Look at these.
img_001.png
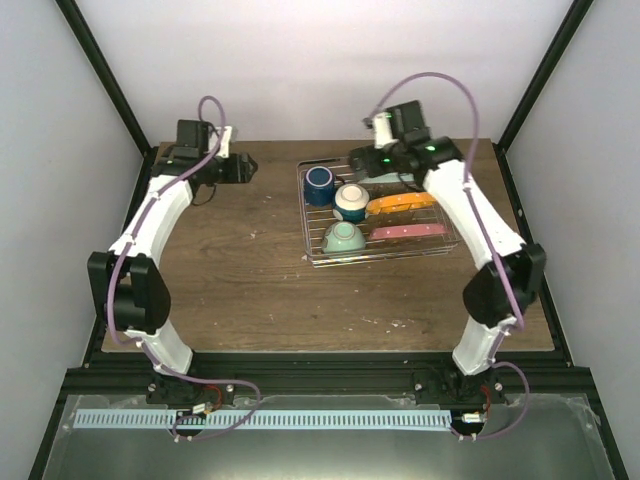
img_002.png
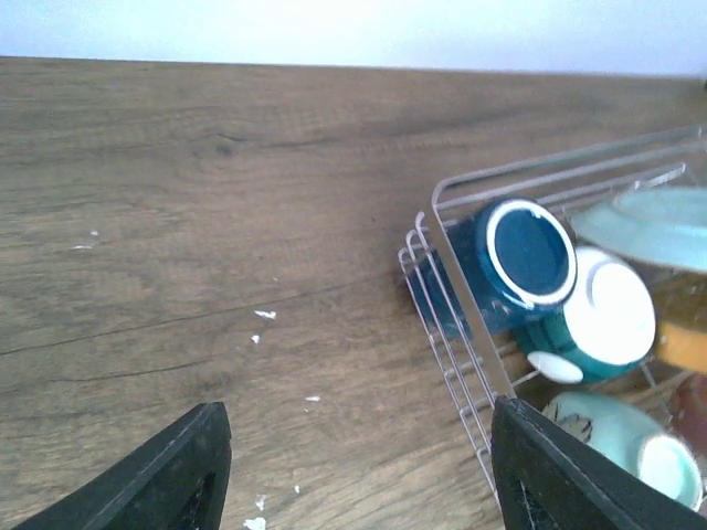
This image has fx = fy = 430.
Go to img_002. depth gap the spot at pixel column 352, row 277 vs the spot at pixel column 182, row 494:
28.5 centimeters.
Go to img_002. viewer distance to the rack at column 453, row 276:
25.8 centimeters.
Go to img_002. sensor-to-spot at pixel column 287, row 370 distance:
31.5 centimeters.
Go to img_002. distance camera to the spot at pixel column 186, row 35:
35.4 centimeters.
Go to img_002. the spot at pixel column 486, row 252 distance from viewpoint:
26.5 centimeters.
